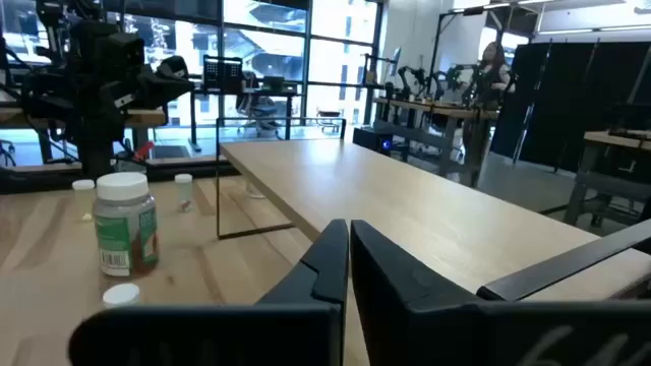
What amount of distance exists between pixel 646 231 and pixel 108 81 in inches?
26.20

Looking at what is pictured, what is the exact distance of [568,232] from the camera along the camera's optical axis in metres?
0.248

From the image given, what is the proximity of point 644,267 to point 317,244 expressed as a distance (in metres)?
0.236

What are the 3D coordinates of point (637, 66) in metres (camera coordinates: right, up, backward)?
(3.297, 1.205, -3.438)

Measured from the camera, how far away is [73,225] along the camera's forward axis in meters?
0.490

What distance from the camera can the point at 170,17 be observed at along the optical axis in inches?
142.56

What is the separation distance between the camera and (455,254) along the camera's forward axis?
20.2 cm

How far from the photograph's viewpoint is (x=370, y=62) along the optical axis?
4.492m

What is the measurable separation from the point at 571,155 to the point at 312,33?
3521 mm

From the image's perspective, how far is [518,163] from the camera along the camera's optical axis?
4444 mm

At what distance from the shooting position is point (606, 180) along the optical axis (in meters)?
2.289

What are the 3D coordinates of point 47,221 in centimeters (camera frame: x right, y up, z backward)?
(-41.7, -6.0, -49.4)

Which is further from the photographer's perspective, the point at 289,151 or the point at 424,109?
the point at 424,109

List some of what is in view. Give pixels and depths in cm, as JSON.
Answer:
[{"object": "green-labelled bottle", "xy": [125, 233], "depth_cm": 36.3}, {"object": "shelf", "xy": [408, 203], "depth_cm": 28.0}]

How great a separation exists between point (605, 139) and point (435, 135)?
1442mm

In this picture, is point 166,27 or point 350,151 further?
point 166,27

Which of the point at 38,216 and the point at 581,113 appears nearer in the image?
the point at 38,216

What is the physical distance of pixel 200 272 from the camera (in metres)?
0.403
